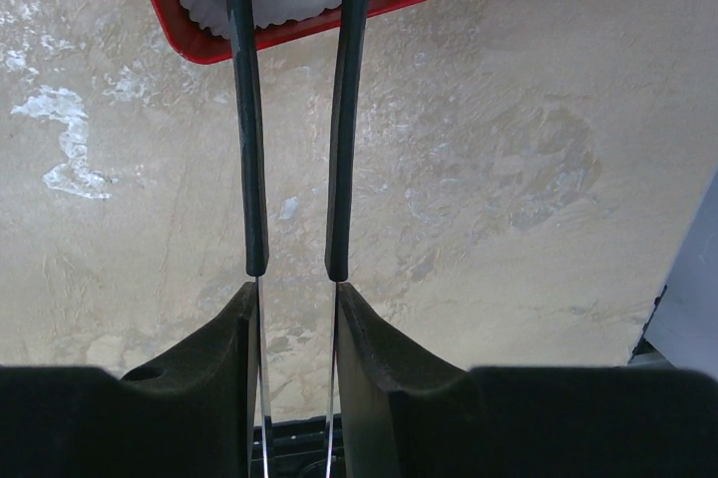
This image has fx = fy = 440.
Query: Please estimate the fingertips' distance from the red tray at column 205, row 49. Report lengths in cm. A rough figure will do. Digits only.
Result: 9
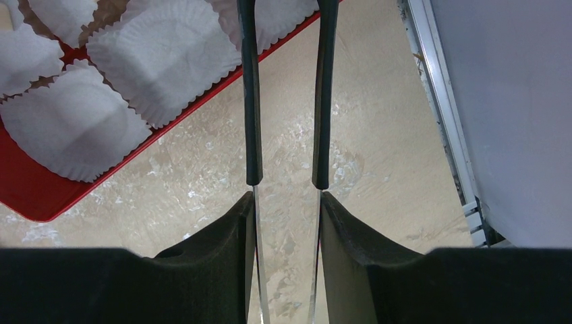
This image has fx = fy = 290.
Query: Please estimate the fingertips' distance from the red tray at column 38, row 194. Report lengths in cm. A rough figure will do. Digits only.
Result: 17
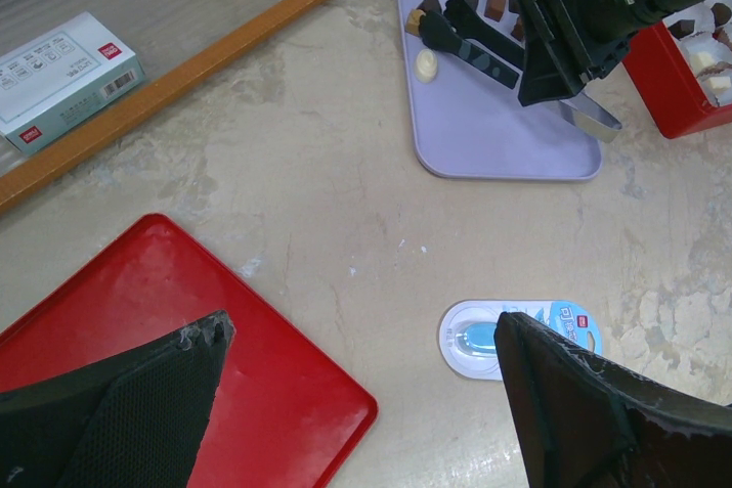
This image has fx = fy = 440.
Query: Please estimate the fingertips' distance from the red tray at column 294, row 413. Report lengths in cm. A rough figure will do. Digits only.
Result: 24
